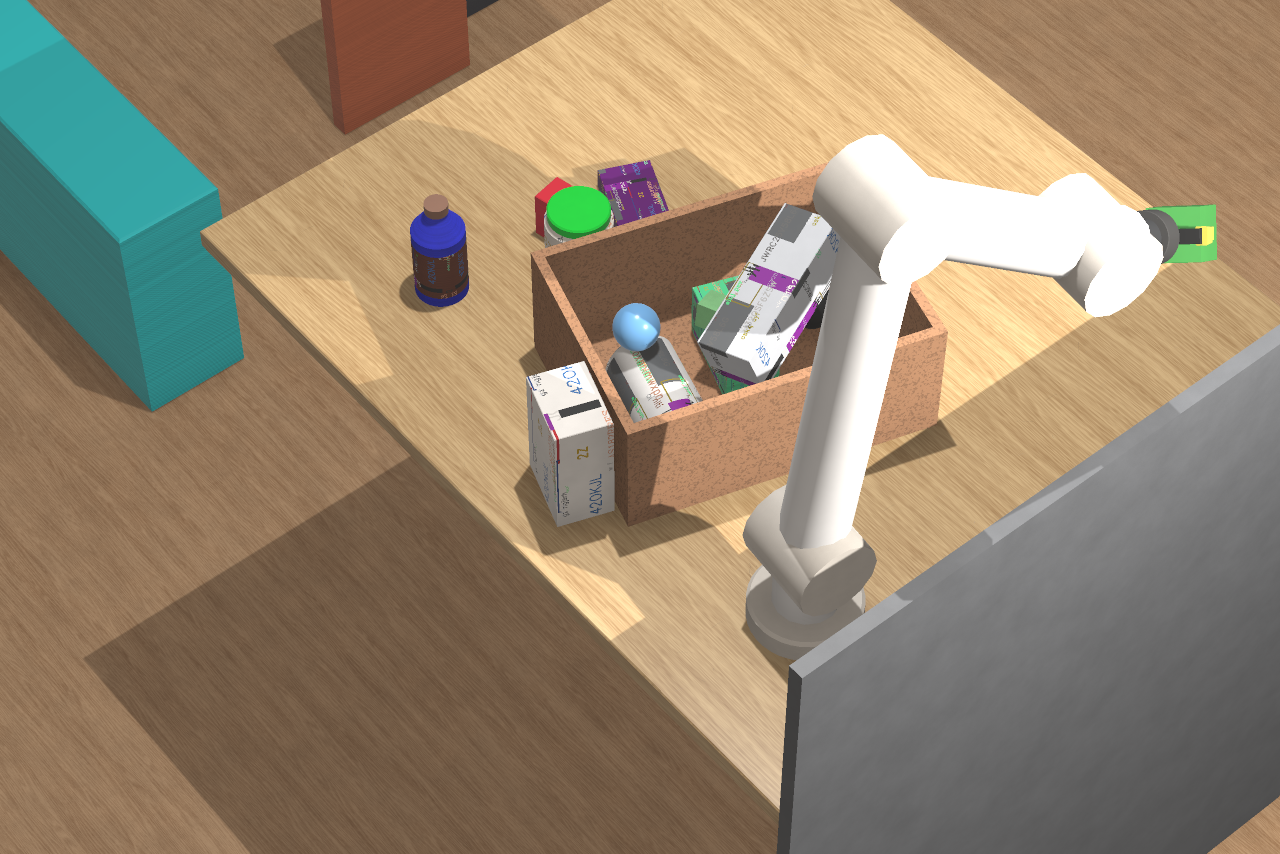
### What's the depth of the spot at pixel (451, 287) in this frame (meters)?
3.73 m

### What's the camera depth reading for the bottle @ (439, 254) (meters)?
3.68 m

### From the camera, how far is the box @ (772, 298) (meters)?
3.51 m

### Give an estimate of the distance between the ball @ (636, 327) and the box @ (772, 298). Use meters.
0.17 m

### Which is the more faraway one, the ball @ (636, 327) or the spot at pixel (59, 124)?
the spot at pixel (59, 124)

### I need to know which of the spot at pixel (266, 504) and the spot at pixel (667, 246) is farther from the camera.
the spot at pixel (266, 504)

### Depth to the spot at pixel (833, 603), please. Use meters.
3.36 m

### What's the camera depth reading for the spot at pixel (758, 744) (meters)?
3.35 m

